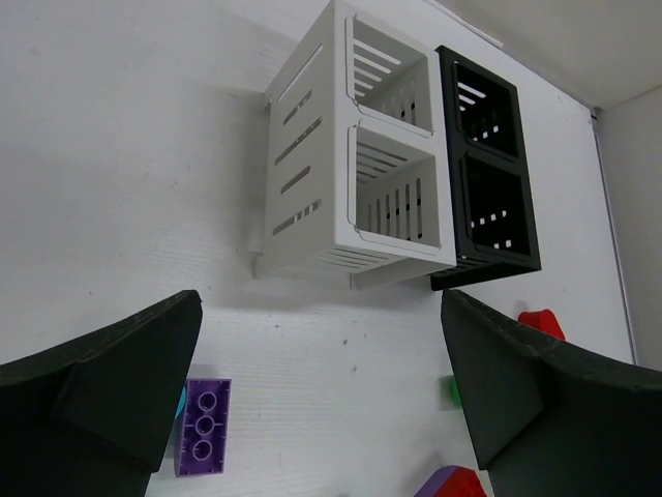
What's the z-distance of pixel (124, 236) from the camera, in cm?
About 30.2 centimetres.

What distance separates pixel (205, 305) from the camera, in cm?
About 32.3 centimetres.

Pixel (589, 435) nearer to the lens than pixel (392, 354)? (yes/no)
Yes.

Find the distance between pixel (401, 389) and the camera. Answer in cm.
About 40.5 centimetres.

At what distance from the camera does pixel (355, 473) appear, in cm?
About 35.8 centimetres.

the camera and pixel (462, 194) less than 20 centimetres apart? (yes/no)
No.

